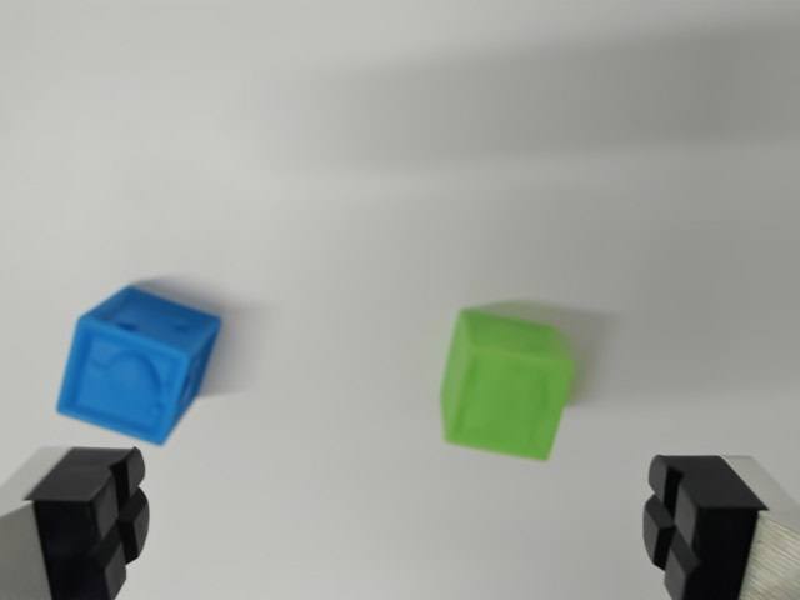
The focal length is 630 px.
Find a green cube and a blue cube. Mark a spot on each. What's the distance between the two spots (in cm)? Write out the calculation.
Green cube: at (509, 365), depth ≈ 30.9 cm
Blue cube: at (140, 355), depth ≈ 30.7 cm
Gap across the image ≈ 17.9 cm
Depth gap = 30.9 - 30.7 = 0.2 cm
Total distance = √(gap across the image² + depth gap²) = √(17.9² + 0.2²) = 17.9 cm
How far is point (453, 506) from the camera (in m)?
0.393
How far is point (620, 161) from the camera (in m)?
0.327
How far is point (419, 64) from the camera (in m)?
0.313
